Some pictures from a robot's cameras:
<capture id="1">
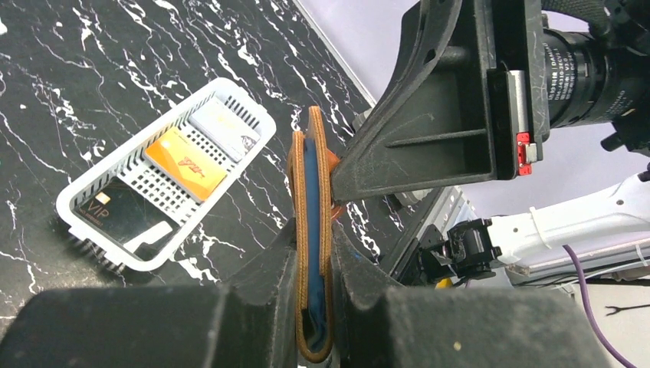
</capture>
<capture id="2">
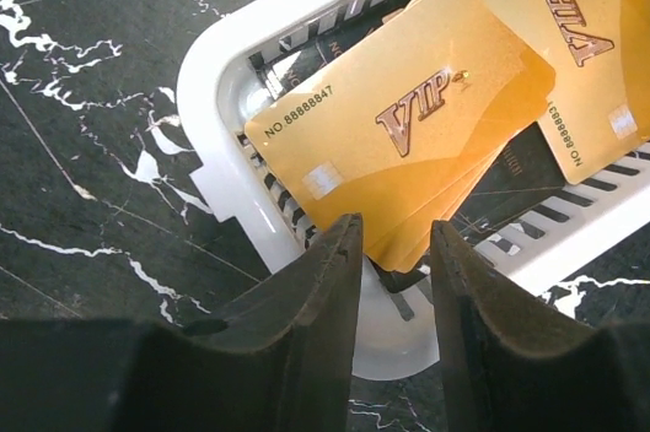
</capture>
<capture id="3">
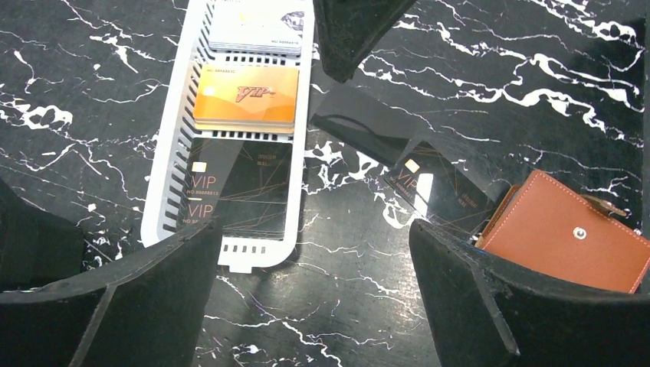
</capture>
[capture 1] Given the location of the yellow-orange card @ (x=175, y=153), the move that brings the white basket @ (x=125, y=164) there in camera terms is 0.037 m to the right, 0.015 m up and 0.038 m forward.
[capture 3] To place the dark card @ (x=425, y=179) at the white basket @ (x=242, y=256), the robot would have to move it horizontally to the left in the image.
